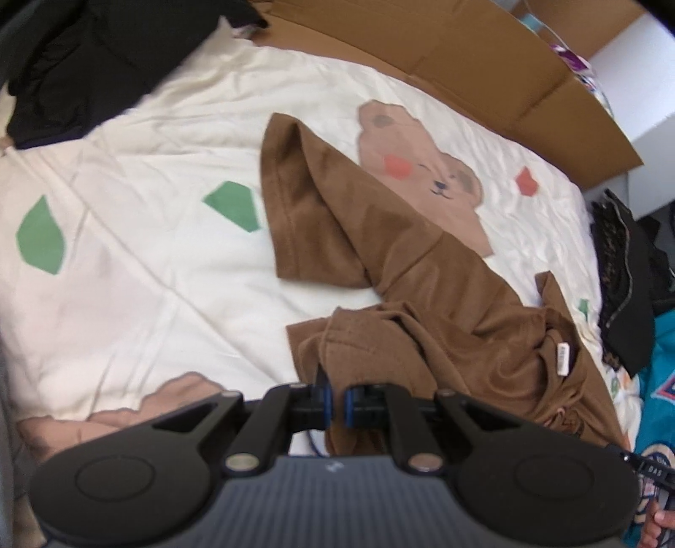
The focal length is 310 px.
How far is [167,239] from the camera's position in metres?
0.239

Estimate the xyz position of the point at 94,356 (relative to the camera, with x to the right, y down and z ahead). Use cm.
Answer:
(-20.1, 5.0, 20.0)

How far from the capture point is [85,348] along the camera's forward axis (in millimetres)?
198

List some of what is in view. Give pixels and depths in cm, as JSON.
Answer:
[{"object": "bed", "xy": [139, 294], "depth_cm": 22.2}]

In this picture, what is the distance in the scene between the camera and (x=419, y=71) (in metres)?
0.448

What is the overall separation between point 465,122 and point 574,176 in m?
0.282

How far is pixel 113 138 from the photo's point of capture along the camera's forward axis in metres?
0.226

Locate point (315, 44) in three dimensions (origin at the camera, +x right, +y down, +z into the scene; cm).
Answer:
(-3.6, -44.8, 42.3)

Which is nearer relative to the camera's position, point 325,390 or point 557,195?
point 325,390

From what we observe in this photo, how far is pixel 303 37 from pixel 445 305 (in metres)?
0.525

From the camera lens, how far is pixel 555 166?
1.574ft

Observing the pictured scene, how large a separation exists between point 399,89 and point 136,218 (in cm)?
40.2

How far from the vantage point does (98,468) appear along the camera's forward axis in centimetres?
4.6

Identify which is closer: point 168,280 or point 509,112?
point 168,280

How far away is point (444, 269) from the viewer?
0.898ft

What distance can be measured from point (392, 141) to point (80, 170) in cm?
35.7

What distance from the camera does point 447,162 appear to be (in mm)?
378
